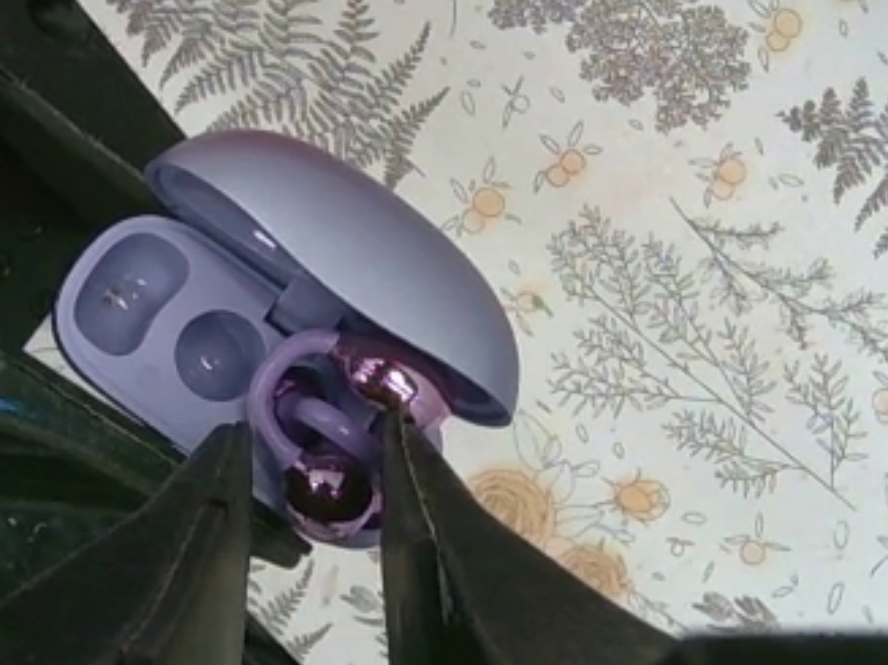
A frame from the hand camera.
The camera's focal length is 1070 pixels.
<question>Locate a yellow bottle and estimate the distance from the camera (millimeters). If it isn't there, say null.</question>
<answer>null</answer>
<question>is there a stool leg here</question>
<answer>No.</answer>
